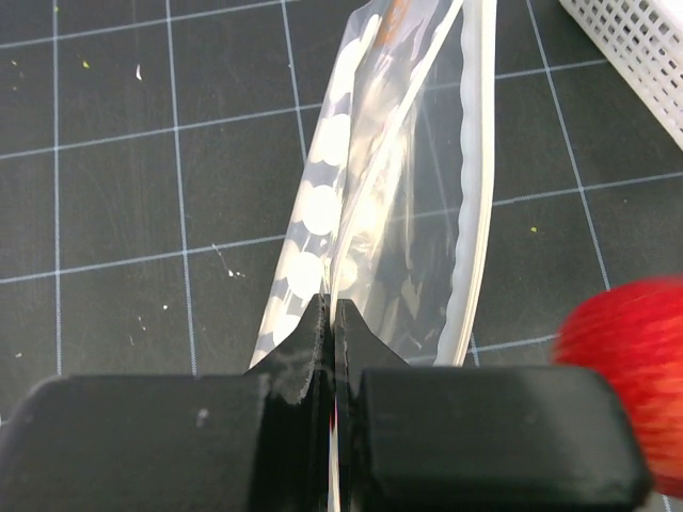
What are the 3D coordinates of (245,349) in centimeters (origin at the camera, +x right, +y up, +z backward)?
(-7.2, -6.8, -31.2)

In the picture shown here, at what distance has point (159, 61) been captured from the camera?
362 millimetres

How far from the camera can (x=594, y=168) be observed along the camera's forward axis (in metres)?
0.330

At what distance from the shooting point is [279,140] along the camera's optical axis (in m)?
0.343

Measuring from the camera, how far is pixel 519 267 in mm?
317

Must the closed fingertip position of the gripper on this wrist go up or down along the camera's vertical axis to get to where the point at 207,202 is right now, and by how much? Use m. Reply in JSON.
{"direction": "up", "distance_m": 0.063}

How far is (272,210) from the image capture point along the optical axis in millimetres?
332

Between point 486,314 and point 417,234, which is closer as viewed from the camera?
point 417,234

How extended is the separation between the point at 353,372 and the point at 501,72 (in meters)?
0.348

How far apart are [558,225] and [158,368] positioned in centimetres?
32.3

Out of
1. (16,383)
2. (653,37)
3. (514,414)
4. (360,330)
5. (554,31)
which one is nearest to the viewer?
(514,414)

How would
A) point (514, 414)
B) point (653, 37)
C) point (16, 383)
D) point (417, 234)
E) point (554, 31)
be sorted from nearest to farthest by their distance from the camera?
point (514, 414) < point (417, 234) < point (653, 37) < point (16, 383) < point (554, 31)

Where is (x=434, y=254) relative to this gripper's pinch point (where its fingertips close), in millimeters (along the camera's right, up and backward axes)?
(52, 20, -74)

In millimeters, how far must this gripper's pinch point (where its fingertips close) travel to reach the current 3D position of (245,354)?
183

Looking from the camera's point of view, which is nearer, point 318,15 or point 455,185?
point 455,185

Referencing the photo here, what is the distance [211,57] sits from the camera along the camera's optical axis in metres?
0.361

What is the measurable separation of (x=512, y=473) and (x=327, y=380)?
0.059 metres

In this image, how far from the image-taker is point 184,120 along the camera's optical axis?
350 mm

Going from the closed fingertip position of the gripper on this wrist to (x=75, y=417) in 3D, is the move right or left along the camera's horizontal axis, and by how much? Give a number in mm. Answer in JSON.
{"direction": "left", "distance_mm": 17}

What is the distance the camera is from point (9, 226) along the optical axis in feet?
1.104

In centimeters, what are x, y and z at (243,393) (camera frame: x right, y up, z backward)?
(-0.8, -1.1, -3.4)

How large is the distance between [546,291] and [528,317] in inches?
0.95

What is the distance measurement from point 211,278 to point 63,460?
30.4 centimetres

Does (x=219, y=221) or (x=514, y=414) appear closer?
(x=514, y=414)

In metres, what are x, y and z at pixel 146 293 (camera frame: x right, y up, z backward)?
(-0.151, -0.027, -0.322)

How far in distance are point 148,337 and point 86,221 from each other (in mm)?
110

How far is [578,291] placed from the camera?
12.29 inches
